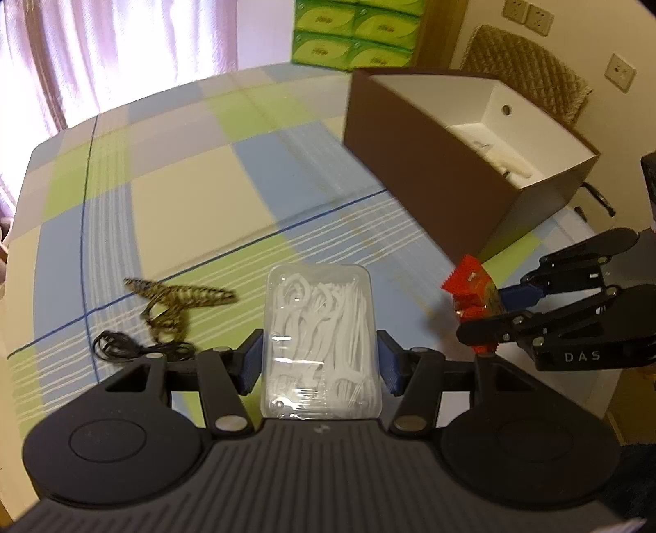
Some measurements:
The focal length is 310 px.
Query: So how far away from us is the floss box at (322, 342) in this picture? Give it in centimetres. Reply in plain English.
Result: 13.3 cm or so.
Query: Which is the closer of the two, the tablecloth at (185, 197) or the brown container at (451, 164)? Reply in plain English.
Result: I'd say the brown container.
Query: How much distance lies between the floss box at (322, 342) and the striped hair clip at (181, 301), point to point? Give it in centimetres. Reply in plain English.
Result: ~15.5 cm
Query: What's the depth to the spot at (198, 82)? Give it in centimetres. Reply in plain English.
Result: Approximately 48.3 cm.
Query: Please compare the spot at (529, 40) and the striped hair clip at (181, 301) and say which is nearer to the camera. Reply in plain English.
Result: I'd say the striped hair clip at (181, 301).
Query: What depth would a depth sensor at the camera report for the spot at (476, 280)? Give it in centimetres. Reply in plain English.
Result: I'd estimate 18.7 cm.
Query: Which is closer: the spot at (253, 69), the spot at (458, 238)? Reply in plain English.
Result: Should be the spot at (458, 238).
